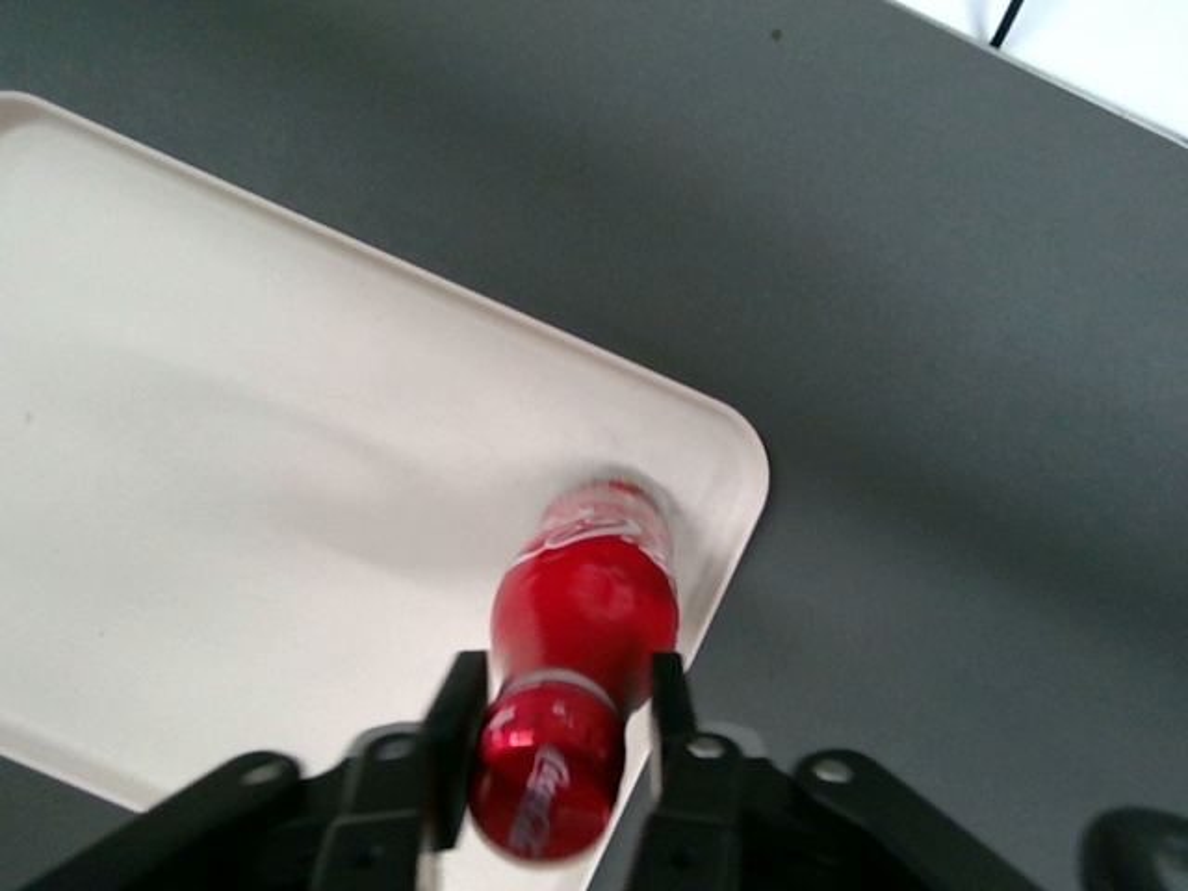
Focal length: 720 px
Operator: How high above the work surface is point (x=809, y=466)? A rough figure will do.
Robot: ~0.00 meters
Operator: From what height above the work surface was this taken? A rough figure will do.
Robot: ~0.32 meters
